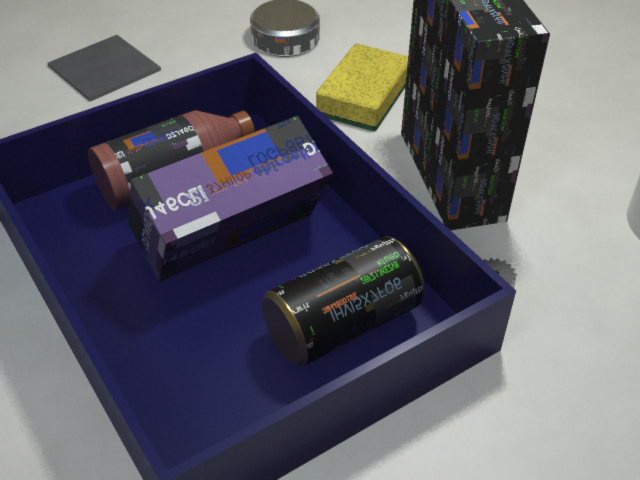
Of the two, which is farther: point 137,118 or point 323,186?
point 137,118

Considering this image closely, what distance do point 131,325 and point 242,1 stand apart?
0.557 m

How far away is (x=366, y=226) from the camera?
0.792 m

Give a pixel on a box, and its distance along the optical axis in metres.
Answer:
(471, 102), 0.687 metres

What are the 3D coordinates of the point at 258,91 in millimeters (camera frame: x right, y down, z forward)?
(-66, -160, 891)

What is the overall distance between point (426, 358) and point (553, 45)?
56.2 centimetres

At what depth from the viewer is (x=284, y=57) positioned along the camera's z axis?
100.4cm

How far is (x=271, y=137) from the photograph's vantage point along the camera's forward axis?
2.385ft

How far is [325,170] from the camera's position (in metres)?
0.726

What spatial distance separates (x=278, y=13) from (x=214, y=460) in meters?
0.630

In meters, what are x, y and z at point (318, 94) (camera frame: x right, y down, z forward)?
(-0.002, -0.158, 0.899)

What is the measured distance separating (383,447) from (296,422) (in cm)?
9.0

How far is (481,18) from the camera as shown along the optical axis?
26.39 inches

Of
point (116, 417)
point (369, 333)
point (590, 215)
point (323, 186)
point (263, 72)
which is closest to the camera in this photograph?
point (116, 417)

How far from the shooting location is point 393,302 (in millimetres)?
667

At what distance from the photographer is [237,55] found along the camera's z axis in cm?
100.7

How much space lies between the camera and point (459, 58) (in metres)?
0.689

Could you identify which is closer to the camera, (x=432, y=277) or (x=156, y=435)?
(x=156, y=435)

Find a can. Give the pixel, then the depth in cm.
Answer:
(285, 27), 98.7 cm
